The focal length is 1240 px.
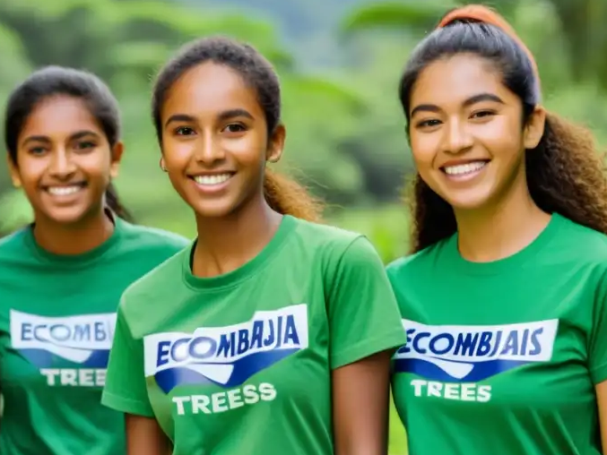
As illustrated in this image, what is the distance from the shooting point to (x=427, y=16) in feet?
43.4

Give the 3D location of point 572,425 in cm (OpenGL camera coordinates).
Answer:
(50, -37, -228)

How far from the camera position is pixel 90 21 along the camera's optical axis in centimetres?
1548

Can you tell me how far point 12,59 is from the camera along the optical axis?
14020 millimetres

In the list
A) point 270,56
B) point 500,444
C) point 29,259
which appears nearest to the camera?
point 500,444

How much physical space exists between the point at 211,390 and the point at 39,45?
45.1 ft

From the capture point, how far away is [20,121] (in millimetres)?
3212

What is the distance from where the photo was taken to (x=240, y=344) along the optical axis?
2368mm

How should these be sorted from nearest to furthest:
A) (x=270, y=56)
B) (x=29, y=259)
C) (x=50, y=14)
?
1. (x=29, y=259)
2. (x=270, y=56)
3. (x=50, y=14)

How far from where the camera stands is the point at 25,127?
3196mm

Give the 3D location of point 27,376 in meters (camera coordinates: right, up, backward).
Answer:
(-0.68, -0.37, -3.03)

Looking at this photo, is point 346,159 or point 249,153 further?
point 346,159

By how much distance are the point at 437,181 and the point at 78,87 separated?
3.81 ft

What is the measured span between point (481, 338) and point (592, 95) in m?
12.3

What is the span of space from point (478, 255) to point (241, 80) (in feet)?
1.95

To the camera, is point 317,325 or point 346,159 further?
point 346,159

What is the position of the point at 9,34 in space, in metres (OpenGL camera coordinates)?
(-3.42, 2.25, -14.36)

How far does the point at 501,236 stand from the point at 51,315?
1218 millimetres

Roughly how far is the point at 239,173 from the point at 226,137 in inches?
3.0

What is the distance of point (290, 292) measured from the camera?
2388 millimetres

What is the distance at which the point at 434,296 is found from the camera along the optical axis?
8.14 ft

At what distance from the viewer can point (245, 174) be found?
248 centimetres

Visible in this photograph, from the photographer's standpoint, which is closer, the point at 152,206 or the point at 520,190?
the point at 520,190
